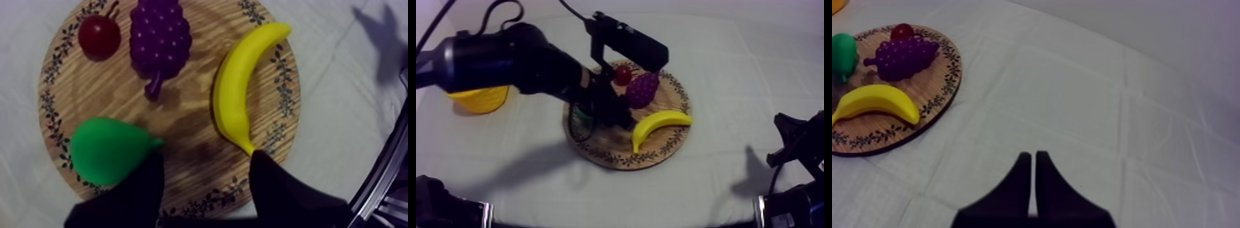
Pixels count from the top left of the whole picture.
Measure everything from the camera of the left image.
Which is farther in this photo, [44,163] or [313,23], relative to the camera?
[313,23]

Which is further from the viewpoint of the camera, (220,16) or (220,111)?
(220,16)

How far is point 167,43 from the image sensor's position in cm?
22.9

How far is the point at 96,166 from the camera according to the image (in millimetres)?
206

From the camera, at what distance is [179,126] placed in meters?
0.27

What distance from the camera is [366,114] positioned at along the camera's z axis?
0.936ft

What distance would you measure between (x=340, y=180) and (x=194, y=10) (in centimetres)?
29.8

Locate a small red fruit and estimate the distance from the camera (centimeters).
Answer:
[99,37], 23.2 centimeters

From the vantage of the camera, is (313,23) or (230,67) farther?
(313,23)

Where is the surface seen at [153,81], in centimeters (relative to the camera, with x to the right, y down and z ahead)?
(-5.3, -3.6, 24.1)

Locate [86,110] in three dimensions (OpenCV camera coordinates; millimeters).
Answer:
(-142, -7, 260)

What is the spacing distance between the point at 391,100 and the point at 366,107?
0.07 m

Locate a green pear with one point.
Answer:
(109, 148)

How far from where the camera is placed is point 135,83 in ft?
0.88

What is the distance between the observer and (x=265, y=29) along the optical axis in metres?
0.24

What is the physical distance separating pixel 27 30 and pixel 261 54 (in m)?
0.34

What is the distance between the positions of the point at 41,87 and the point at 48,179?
12.1 centimetres

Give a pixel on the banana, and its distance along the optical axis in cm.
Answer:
(233, 97), 24.0 cm

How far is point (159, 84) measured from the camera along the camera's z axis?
243 millimetres

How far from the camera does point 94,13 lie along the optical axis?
0.26 meters
